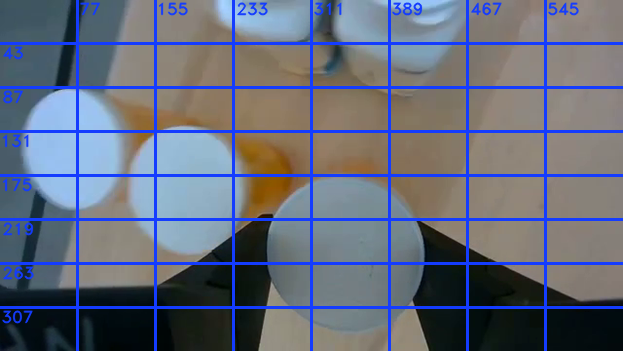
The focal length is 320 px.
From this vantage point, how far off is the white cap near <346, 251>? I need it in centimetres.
The depth at the white cap near <346, 251> is 8.6 centimetres.
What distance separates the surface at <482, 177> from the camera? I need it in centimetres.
Looking through the camera, the surface at <482, 177> is about 28.2 centimetres away.
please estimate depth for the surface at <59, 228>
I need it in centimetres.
The z-distance from the camera to the surface at <59, 228> is 136.6 centimetres.
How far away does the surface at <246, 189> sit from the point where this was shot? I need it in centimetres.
The distance between the lens and the surface at <246, 189> is 10.8 centimetres.
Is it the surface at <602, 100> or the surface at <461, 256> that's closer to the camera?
Depth-wise, of the surface at <602, 100> and the surface at <461, 256>, the nearer is the surface at <461, 256>.
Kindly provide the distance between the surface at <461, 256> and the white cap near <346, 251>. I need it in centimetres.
In the real scene, the surface at <461, 256> and the white cap near <346, 251> are separated by 2.9 centimetres, point to point.
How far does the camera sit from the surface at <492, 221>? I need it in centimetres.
Seen from the camera, the surface at <492, 221> lies at a depth of 28.3 centimetres.
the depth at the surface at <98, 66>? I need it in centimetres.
Seen from the camera, the surface at <98, 66> lies at a depth of 126.3 centimetres.
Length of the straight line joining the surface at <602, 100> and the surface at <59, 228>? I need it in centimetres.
The surface at <59, 228> lies at a distance from the surface at <602, 100> of about 177.7 centimetres.
